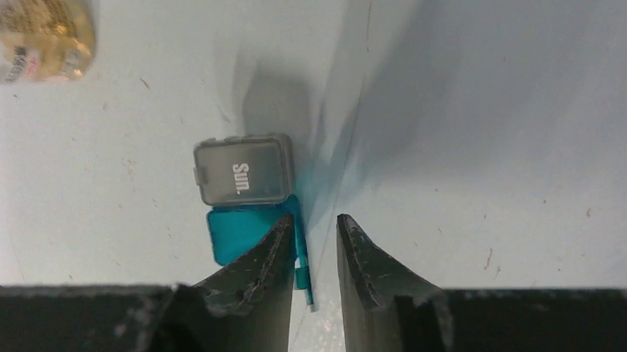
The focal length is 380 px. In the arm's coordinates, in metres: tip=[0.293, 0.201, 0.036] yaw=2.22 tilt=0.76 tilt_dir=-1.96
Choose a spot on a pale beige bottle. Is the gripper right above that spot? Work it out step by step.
Pale beige bottle: at (17, 25)
Where the gripper would land: (337, 205)
Gap right in the picture ≈ -0.144 m
Gap up in the picture ≈ 0.080 m
Picture right, in the arm's axes = (cos(yaw), sin(yaw)) = (cos(2.22), sin(2.22)) = (-0.605, 0.797)
Picture up, in the arm's axes = (-sin(yaw), cos(yaw)) = (-0.797, -0.605)
Move = gap right × picture right + gap up × picture up = -0.144 × (-0.605, 0.797) + 0.080 × (-0.797, -0.605) = (0.023, -0.163) m
Goal = tip + move = (0.293, 0.201) + (0.023, -0.163) = (0.316, 0.038) m
Distance to move = √(0.023² + (-0.163)²) = 0.165 m
Lined up (within 0.02 m)? 0.165 ≥ 0.02, so no
